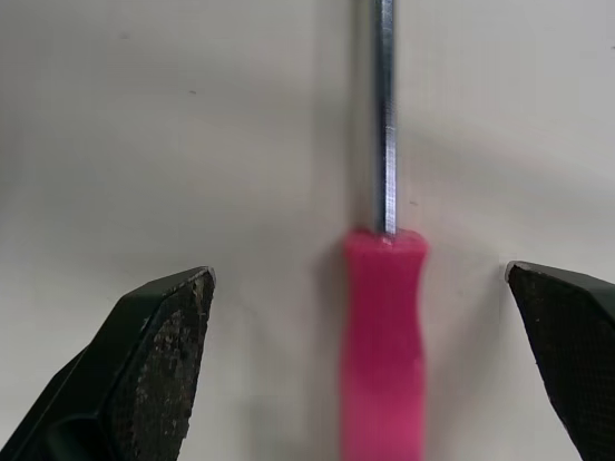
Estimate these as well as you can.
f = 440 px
Prompt: Depth to the screwdriver at (386, 336), please. Use m.
Response: 0.091

Prompt: If I drew a straight line from the screwdriver at (386, 336) to pixel (370, 277), how long would it be, in m?
Response: 0.013

Prompt: Camera distance of pixel (370, 277), in m?
Response: 0.091

Prompt: Depth check: which is nearer the camera, pixel (459, 451) or pixel (421, 55)?
Response: pixel (421, 55)

